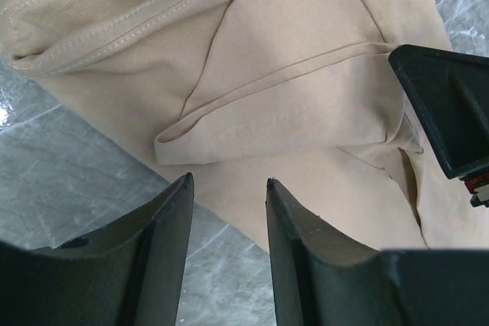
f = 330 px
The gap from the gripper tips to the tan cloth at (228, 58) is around 0.083 m.
